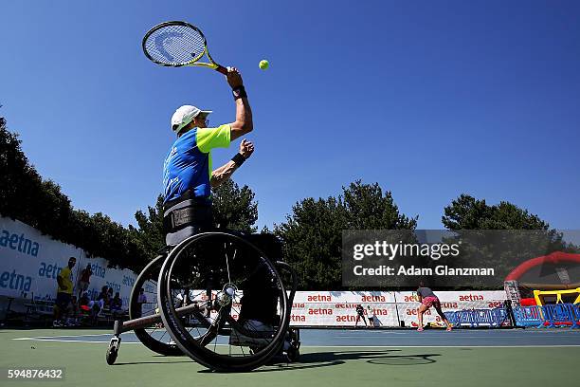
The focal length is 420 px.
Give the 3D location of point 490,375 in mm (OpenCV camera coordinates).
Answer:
(1159, 1050, 2455)

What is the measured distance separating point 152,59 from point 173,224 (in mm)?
2043

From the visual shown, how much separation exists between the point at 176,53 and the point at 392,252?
138 feet

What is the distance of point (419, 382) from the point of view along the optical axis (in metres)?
2.16

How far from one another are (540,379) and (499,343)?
415 centimetres

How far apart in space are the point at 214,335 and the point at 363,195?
165 feet

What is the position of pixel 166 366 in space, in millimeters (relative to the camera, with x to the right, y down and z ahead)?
(-837, 1171, 2873)

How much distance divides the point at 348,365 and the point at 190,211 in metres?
1.53

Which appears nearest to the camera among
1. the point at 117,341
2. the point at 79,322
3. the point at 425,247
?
the point at 117,341

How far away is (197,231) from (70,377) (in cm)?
110

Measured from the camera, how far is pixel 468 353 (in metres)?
3.96

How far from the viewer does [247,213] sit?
4712 centimetres

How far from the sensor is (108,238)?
2628 centimetres

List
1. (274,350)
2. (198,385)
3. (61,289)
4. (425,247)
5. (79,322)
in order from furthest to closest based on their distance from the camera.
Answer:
1. (425,247)
2. (79,322)
3. (61,289)
4. (274,350)
5. (198,385)

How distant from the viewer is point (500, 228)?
50.7m

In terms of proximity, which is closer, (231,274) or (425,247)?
(231,274)

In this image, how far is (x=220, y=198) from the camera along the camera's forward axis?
154 feet

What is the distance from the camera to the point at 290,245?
1869 inches

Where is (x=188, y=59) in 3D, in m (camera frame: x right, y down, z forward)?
(-1.03, -1.35, 4.27)

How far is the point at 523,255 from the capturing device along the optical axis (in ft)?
148

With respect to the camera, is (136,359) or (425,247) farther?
(425,247)

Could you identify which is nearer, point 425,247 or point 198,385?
point 198,385

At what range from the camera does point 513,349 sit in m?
4.50
